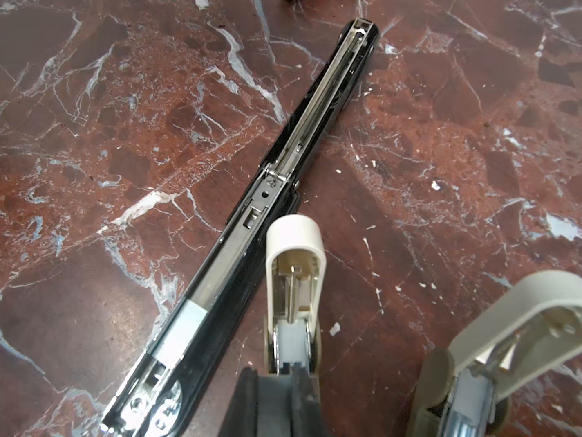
**Question:** Depth-wise, how much farther is the spot at (140, 8) than the spot at (311, 104), in inches? Round it. Tell me briefly.
**Answer:** Something like 3 inches.

**Question:** Depth-wise, how much farther is the spot at (283, 116) than the spot at (67, 295), in inches? Round it. Tell me briefly.
**Answer:** Something like 2 inches.

**Question:** From where this photo was taken, how far away is the spot at (184, 336), in inches? Round it. Tell me briefly.
**Answer:** It's roughly 5 inches from the lens.

